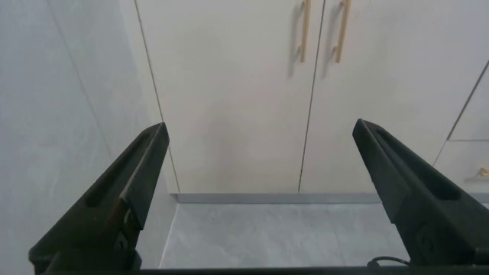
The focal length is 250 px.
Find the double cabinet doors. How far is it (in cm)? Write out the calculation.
Pixel: (321, 91)
Opposite edges: (158, 96), (467, 96)
Apparent size = 467 - 158 = 309 px
Real size ~ 79.5 cm
Depth = focal length * real size / apparent size = 250 * 79.5 / 309 = 64.3 cm
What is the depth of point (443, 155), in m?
0.74
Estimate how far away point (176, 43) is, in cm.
56.3
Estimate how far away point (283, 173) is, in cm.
78.3
